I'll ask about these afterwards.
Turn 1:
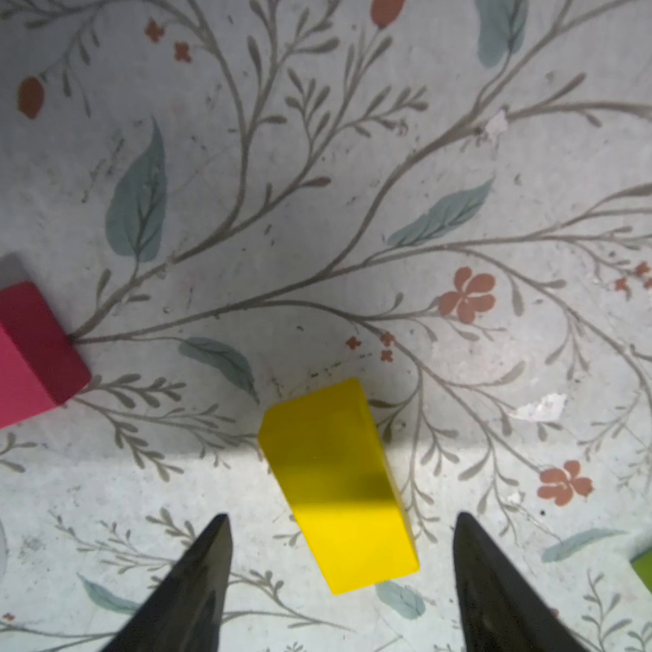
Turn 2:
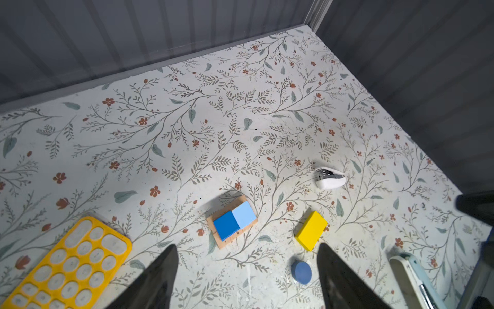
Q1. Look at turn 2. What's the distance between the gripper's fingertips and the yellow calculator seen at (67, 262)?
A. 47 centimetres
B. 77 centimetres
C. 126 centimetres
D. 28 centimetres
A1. D

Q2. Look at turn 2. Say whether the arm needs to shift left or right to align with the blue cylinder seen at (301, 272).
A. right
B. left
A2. A

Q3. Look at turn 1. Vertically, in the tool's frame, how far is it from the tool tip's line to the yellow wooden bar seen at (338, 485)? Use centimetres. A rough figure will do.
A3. Up 1 centimetre.

